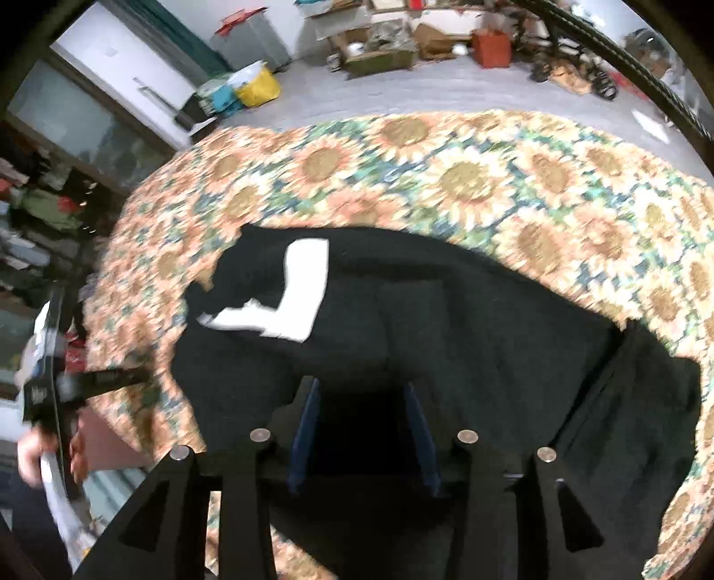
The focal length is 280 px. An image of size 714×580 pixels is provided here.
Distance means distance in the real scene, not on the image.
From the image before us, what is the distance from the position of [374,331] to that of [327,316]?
3.4 cm

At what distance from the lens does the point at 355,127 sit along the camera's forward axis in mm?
247

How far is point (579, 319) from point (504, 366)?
2.66 inches

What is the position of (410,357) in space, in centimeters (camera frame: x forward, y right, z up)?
(15.6, 3.0, -2.6)

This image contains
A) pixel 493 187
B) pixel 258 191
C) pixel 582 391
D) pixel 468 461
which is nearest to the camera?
pixel 468 461

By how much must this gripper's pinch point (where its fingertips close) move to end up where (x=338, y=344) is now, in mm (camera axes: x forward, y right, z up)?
(42, -13, 16)

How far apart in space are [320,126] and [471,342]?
282 millimetres

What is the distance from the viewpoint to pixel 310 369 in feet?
0.563

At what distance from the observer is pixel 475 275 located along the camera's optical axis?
0.161 m

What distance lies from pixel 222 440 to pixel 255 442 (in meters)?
0.137

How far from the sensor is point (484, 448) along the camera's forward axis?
0.221 feet

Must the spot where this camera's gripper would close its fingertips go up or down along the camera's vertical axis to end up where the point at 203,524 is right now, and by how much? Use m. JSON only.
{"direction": "down", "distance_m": 0.025}

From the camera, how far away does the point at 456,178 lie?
20.1 centimetres

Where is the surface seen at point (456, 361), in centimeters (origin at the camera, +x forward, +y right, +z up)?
(15.2, 5.7, -2.8)

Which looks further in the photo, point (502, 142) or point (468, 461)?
point (502, 142)

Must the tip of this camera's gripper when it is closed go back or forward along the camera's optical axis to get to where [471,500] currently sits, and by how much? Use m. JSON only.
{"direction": "back", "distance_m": 0.079}

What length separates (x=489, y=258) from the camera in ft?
0.548

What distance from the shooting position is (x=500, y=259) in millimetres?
175

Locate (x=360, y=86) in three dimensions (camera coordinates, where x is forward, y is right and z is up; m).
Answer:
(1.207, 0.014, 1.330)

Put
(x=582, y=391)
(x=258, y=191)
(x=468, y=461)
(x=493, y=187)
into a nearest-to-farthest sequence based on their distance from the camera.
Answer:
(x=468, y=461), (x=582, y=391), (x=493, y=187), (x=258, y=191)

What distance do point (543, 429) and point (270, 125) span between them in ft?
6.067

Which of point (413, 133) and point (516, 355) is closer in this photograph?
point (516, 355)

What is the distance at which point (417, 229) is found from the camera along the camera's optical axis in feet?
0.648

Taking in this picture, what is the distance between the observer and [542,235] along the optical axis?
170 millimetres

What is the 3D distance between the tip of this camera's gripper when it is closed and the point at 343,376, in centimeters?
3.7

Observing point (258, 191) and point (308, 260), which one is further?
point (258, 191)

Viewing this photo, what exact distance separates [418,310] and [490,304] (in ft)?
0.151
